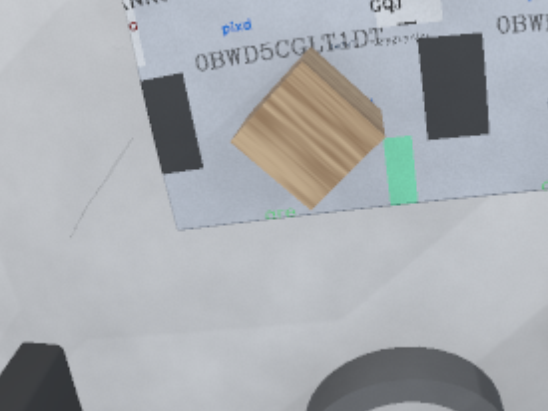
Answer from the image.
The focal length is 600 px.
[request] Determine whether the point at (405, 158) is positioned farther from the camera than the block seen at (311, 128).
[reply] yes
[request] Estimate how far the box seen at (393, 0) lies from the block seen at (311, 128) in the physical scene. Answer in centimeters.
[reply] about 4.5 centimetres
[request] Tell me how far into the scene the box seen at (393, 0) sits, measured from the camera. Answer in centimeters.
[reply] about 15.6 centimetres
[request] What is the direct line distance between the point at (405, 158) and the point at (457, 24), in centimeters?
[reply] about 4.2 centimetres
